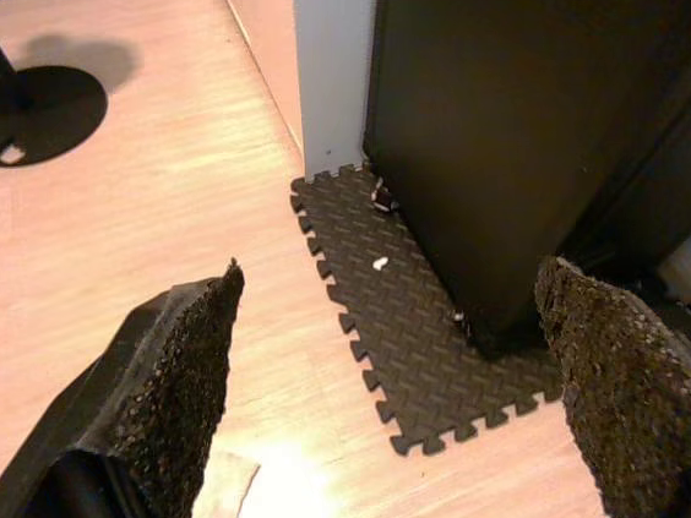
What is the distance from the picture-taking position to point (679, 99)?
0.381 metres

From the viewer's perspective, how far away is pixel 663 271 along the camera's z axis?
924 mm

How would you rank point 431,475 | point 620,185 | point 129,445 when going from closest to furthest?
point 129,445, point 620,185, point 431,475

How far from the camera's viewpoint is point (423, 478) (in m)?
0.750

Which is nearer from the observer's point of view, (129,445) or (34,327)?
(129,445)

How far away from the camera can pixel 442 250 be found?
2.722 feet

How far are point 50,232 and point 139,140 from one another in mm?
274

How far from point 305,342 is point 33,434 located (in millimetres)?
798

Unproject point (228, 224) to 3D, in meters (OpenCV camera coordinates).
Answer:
(-0.232, -0.068, 0.981)

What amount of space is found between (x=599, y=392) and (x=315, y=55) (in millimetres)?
819

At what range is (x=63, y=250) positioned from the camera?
0.962 metres

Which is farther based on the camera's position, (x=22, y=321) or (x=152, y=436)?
(x=22, y=321)

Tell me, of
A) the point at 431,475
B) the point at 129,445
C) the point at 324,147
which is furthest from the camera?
the point at 324,147

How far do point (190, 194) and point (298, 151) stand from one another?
0.800 ft

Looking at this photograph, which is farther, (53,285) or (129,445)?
(53,285)

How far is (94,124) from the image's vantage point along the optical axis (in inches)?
43.88

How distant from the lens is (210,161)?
1.065m

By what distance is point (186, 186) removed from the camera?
103.1 centimetres

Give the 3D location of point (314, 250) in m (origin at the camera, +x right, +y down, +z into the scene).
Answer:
(-0.059, -0.016, 0.935)

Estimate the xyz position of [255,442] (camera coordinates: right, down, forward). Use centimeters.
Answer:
(-14.1, 28.7, 78.3)

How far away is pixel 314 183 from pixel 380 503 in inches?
23.48

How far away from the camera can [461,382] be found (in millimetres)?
805

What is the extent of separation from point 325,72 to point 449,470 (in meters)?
0.671
